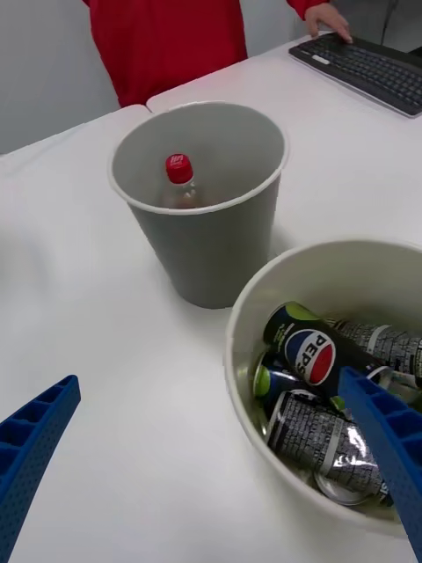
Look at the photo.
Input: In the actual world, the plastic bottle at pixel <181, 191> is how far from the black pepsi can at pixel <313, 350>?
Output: about 25.3 centimeters
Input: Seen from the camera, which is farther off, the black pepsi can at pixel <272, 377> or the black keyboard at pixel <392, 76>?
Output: the black keyboard
